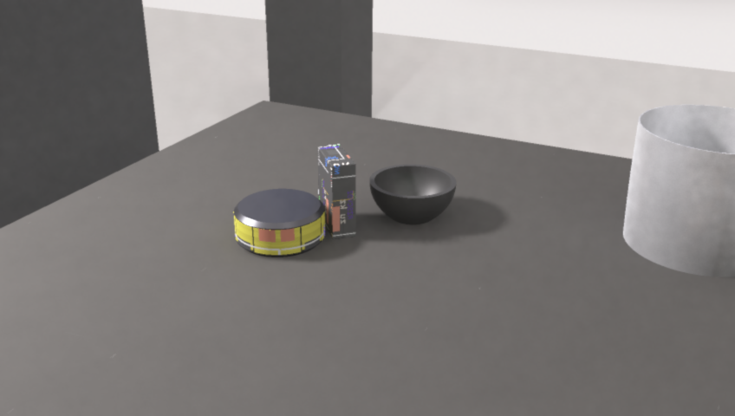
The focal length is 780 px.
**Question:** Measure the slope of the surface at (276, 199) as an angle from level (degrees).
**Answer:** 0

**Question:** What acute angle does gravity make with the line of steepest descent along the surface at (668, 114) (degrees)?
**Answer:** 0

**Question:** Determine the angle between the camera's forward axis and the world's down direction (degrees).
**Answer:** 65

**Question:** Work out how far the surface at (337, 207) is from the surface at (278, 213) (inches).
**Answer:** 2.2

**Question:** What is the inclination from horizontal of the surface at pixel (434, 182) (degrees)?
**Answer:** 72

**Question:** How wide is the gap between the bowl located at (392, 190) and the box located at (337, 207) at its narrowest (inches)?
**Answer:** 1.0

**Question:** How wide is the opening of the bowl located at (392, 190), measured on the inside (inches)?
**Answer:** 3.0

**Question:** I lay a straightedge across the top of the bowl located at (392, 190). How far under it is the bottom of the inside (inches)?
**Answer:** 1.4

